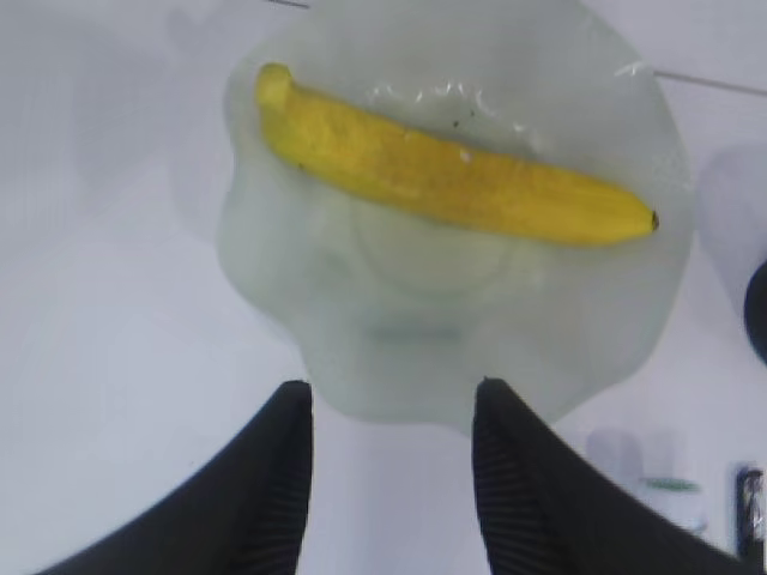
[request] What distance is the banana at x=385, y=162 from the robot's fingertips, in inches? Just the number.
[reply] 7.1
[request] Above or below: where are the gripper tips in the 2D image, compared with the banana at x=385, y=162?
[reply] below
